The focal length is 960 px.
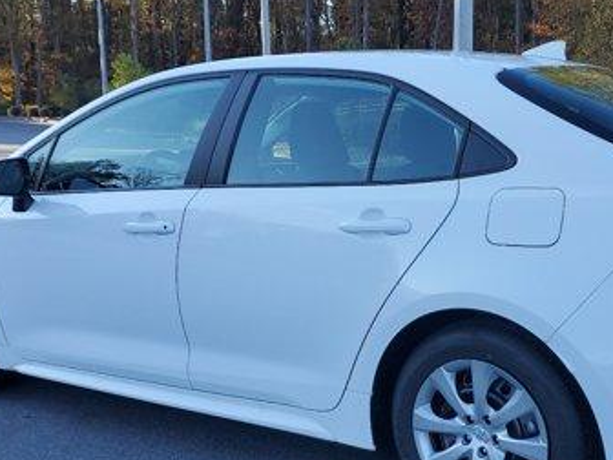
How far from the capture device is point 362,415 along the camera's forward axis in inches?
136

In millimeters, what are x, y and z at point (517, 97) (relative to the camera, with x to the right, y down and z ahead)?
(725, -456, 3284)

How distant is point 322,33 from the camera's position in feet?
191

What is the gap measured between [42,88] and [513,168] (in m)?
60.4

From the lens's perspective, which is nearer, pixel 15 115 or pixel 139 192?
pixel 139 192

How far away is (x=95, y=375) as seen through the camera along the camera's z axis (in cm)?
437

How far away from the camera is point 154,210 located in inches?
158

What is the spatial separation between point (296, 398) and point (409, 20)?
169 feet

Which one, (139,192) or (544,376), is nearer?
(544,376)

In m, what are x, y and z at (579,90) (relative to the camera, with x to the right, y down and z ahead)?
(1.00, -0.51, 3.48)

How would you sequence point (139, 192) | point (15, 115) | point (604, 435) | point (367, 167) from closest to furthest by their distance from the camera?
1. point (604, 435)
2. point (367, 167)
3. point (139, 192)
4. point (15, 115)

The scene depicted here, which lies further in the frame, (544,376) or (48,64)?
(48,64)

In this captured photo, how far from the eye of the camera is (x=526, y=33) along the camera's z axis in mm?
51762

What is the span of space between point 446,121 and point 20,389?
2897mm

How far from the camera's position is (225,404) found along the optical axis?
12.7ft

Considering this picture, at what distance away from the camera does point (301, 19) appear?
192ft

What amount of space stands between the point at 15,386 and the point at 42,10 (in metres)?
58.3

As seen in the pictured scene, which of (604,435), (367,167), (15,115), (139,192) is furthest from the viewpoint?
(15,115)

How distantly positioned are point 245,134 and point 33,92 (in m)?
64.0

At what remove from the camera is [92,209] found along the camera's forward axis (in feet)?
14.0

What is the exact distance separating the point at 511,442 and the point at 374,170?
1.08 metres

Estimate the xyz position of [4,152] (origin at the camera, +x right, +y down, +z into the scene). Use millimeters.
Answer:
(-7146, -1827, 24112)

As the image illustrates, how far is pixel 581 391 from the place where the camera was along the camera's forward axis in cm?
295
